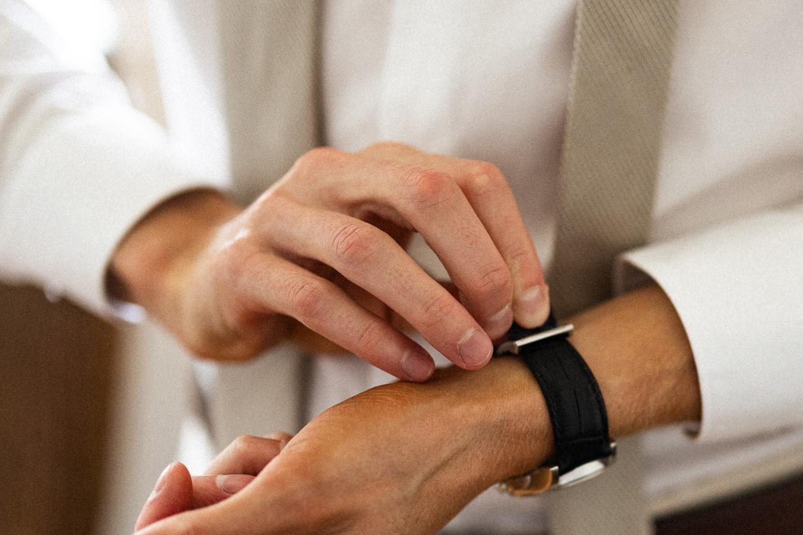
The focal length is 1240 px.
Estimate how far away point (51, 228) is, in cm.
57.7
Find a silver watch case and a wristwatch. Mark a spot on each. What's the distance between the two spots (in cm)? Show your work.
Silver watch case: pixel (554, 478), depth ≈ 45.2 cm
Wristwatch: pixel (562, 408), depth ≈ 43.8 cm
Offset in the image plane ≈ 2.5 cm
Depth offset = 45.2 − 43.8 = 1.4 cm
Distance = √(offset in the image plane² + depth offset²) = √(2.5² + 1.4²) = 2.9 cm
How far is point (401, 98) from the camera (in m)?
0.502
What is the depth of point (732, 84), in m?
0.500
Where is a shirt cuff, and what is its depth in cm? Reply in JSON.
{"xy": [765, 321], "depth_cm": 46.8}
